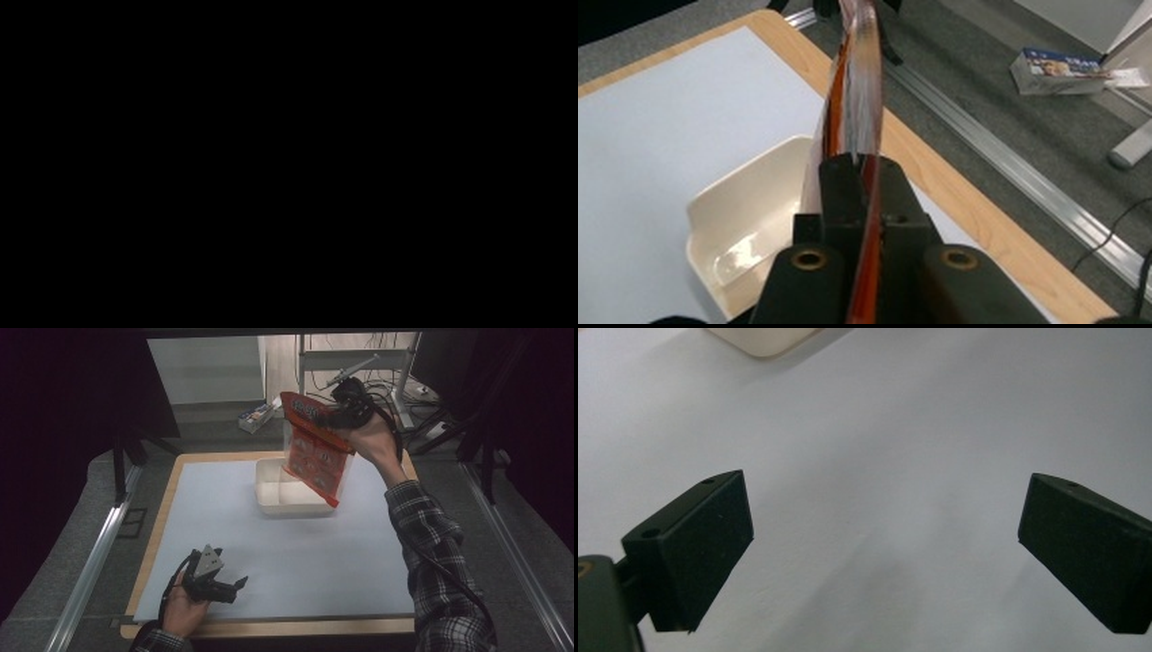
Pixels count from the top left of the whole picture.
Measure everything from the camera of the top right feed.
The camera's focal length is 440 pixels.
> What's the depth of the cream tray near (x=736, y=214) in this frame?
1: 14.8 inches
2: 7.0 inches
1
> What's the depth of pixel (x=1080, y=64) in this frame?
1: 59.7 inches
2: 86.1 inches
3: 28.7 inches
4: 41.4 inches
1
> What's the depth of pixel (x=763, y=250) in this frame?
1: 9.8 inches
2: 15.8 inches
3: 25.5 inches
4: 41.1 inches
2
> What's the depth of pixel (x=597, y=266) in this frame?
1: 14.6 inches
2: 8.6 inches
1
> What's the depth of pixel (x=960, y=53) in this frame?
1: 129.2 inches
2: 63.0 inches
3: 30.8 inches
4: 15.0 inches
2
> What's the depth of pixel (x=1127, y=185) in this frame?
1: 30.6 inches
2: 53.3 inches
2
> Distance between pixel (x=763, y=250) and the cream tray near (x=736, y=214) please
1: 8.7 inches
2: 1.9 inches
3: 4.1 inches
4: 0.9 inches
2
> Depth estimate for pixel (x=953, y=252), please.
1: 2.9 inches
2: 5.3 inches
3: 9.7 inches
1
